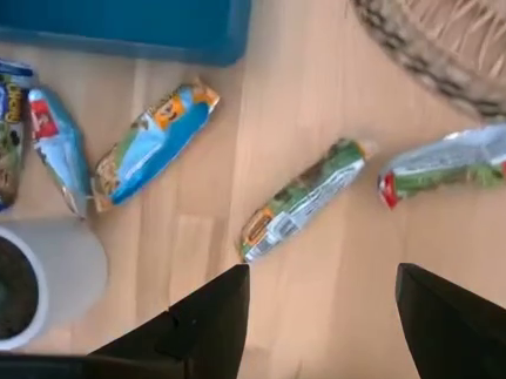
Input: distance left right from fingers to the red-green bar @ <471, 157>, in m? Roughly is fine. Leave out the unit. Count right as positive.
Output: 0.12
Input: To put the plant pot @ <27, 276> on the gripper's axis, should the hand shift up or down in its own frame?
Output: down
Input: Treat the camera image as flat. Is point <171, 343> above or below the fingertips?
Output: below
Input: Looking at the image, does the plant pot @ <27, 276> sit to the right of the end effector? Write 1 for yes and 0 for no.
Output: 0
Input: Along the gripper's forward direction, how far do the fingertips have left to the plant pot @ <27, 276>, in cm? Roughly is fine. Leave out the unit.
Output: 14
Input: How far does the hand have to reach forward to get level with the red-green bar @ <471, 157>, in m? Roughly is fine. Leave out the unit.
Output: 0.16
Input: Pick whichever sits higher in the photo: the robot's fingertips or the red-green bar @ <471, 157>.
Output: the red-green bar @ <471, 157>
